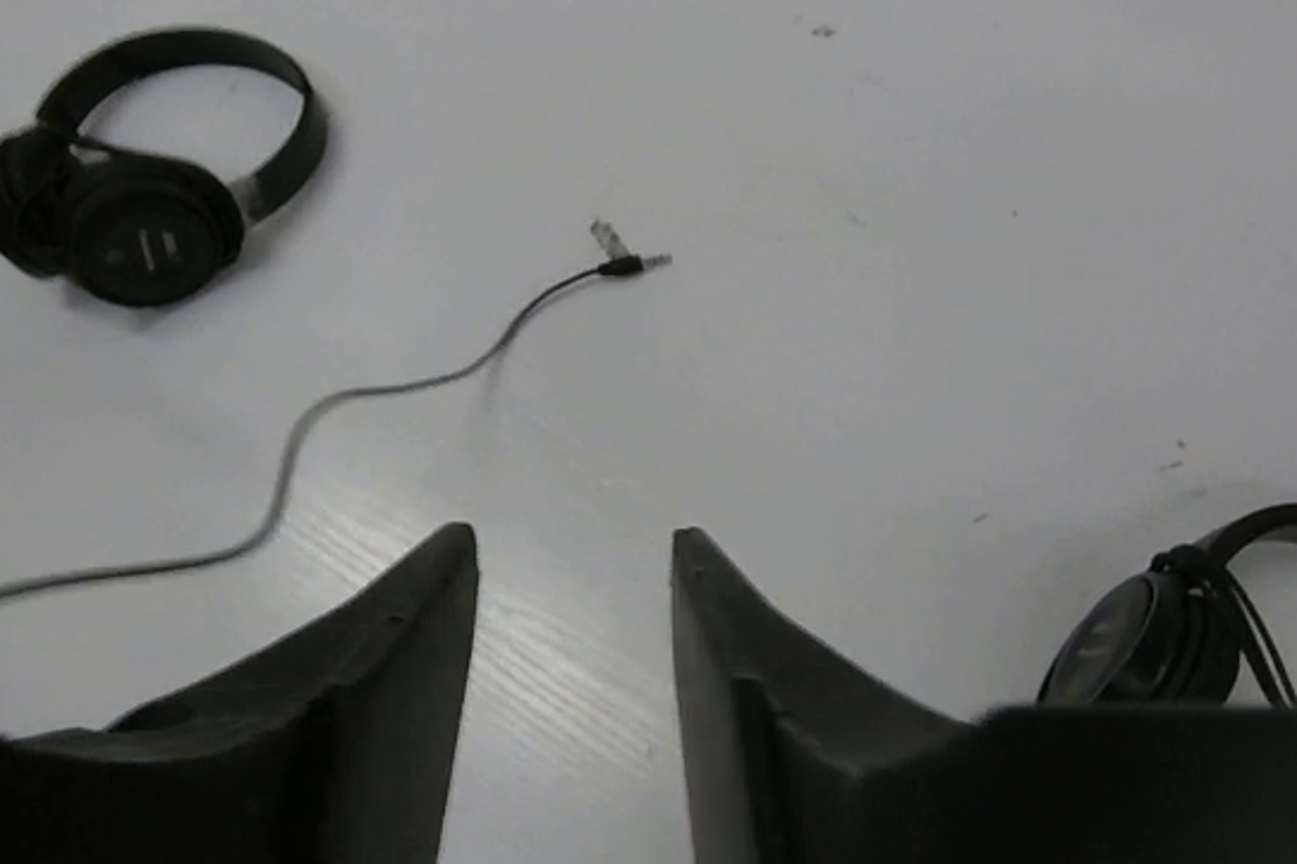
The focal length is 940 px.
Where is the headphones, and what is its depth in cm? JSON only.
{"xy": [132, 223], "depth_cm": 41.4}
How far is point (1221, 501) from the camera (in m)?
0.371
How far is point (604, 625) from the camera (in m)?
0.376
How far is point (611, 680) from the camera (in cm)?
36.7
